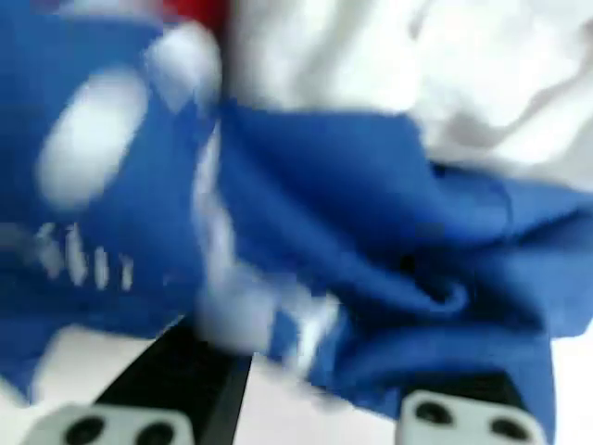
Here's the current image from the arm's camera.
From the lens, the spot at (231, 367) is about 0.115 m away.
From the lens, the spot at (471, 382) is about 0.106 m away.
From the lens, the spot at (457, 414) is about 0.093 m away.
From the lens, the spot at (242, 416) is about 0.162 m away.
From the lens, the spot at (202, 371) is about 0.112 m away.
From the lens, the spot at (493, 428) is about 0.093 m away.
